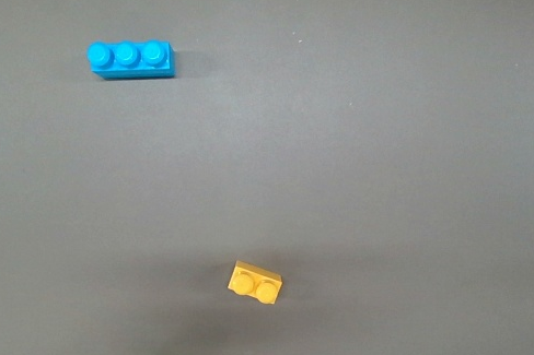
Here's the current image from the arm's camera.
(1) Would the blue three-stud brick located at 131,58 get closer to the centre if the camera's view shifted right?
Solution: no
(2) If the picture were mirrored top-to-bottom, would the blue three-stud brick located at 131,58 then sit nearer the bottom edge than the yellow block located at 256,281?
Solution: yes
(3) Which is nearer to bumping into the bottom border of the picture: the blue three-stud brick located at 131,58 or the yellow block located at 256,281?
Solution: the yellow block
(4) Between the yellow block located at 256,281 and the blue three-stud brick located at 131,58, which has the smaller pixel column number, counting from the image's left edge: the yellow block located at 256,281 or the blue three-stud brick located at 131,58?
Solution: the blue three-stud brick
